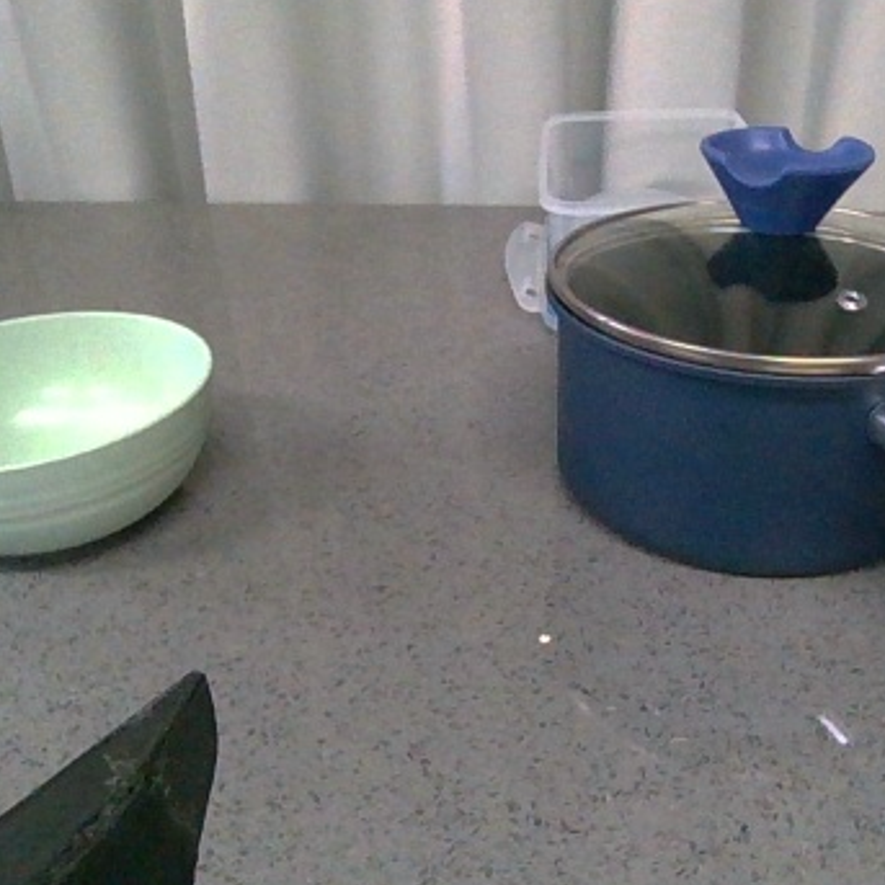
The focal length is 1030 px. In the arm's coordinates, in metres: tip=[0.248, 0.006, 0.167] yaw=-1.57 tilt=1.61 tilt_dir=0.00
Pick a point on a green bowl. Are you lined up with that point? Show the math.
Green bowl: at (21, 429)
Where the gripper would land if lowered vertically: below the image
Error right in the image ≈ -0.231 m
Error up in the image ≈ 0.319 m
Image right, in the arm's axes = (cos(yaw), sin(yaw)) = (cos(-1.57), sin(-1.57)) = (0.001, -1.000)
Image up, in the arm's axes = (-sin(yaw), cos(yaw)) = (1.000, 0.001)
Move = error right × image right + error up × image up = -0.231 × (0.001, -1.000) + 0.319 × (1.000, 0.001) = (0.319, 0.231) m
New position = tip + move = (0.248, 0.006) + (0.319, 0.231) = (0.567, 0.237) m
Length of the move = √(0.319² + 0.231²) = 0.394 m
Lined up (within 0.02 m)? 0.394 ≥ 0.02, so no
